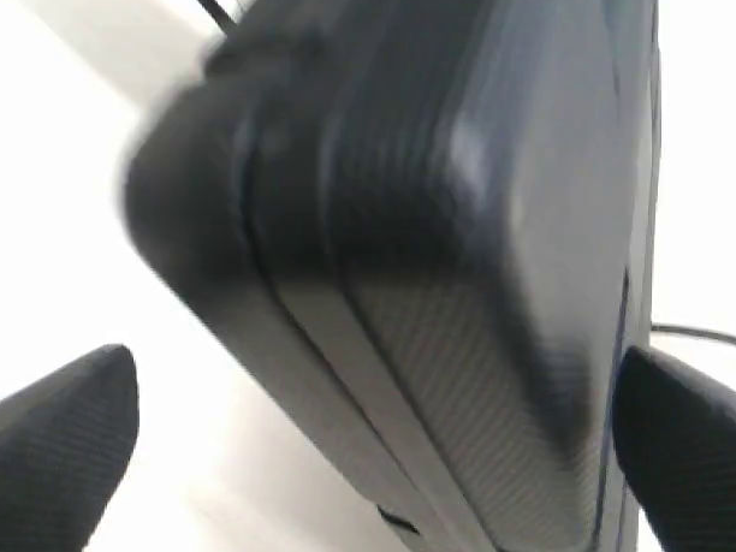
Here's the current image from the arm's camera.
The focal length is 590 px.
In this image, the depth of point 178,437 is roughly 23.1 centimeters.
From where the picture was taken, point 646,368 is about 10.5 centimeters away.
The actual distance between point 660,521 and point 178,437 is close to 18.1 centimeters.
Looking through the camera, point 194,362 is about 24.6 centimeters away.
